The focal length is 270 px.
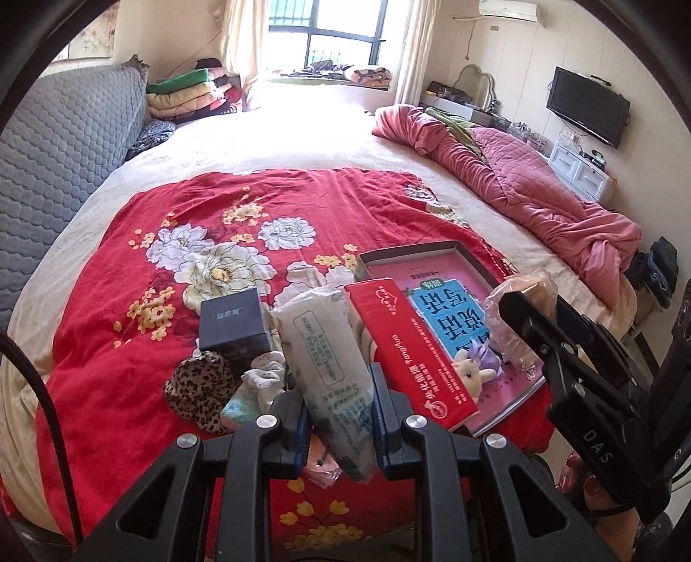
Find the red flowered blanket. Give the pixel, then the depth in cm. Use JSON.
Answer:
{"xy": [173, 260], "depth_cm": 39.5}

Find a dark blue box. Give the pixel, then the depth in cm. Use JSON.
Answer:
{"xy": [233, 320], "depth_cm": 26.0}

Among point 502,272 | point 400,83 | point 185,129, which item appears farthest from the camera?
point 400,83

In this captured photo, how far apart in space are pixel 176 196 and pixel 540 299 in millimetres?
687

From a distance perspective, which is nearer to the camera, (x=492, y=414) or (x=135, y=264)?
(x=492, y=414)

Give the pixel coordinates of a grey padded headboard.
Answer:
[56, 164]

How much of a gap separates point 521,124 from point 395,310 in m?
2.789

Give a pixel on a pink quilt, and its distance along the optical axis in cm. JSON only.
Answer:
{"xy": [540, 190], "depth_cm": 63.9}

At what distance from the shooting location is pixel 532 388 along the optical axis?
0.283 meters

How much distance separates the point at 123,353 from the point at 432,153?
113.6 cm

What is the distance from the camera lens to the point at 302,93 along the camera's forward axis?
6.840ft

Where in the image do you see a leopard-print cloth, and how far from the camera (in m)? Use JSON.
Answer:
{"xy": [199, 385], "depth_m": 0.229}

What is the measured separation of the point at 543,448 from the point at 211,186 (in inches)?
33.04

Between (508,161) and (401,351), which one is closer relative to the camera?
(401,351)

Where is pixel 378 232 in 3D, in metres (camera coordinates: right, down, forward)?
(0.067, -0.133, 0.492)

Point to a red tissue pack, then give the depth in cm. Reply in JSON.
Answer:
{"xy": [406, 355], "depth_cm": 22.9}

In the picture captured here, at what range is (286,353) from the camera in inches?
3.42

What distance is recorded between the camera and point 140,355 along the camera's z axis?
0.265m

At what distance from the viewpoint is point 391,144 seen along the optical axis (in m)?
1.000

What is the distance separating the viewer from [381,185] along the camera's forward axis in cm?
65.0

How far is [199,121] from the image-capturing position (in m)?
1.143

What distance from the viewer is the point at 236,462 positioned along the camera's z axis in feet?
0.194

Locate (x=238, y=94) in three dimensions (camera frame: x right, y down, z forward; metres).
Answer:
(-0.899, -1.783, 1.622)
